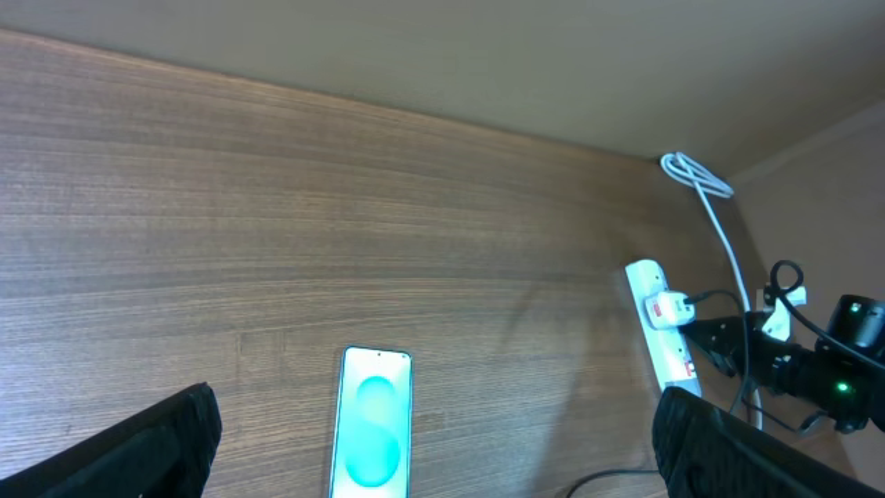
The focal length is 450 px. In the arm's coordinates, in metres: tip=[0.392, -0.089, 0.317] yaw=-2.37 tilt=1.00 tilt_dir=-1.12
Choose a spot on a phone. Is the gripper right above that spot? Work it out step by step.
Phone: at (374, 421)
Going straight down, the gripper lands at: (256, 456)
Error right in the image ≈ 0.094 m
Error up in the image ≈ 0.032 m
Image right, in the arm's axes = (cos(yaw), sin(yaw)) = (cos(-2.37), sin(-2.37)) = (-0.717, -0.697)
Image up, in the arm's axes = (-sin(yaw), cos(yaw)) = (0.697, -0.717)
Move = error right * image right + error up * image up = 0.094 * (-0.717, -0.697) + 0.032 * (0.697, -0.717) = (-0.045, -0.088) m
Goal = tip + move = (0.392, -0.089) + (-0.045, -0.088) = (0.347, -0.177) m
Length of the move = sqrt((-0.045)^2 + (-0.088)^2) = 0.099 m
Lined up (within 0.02 m)? 0.099 >= 0.02, so no
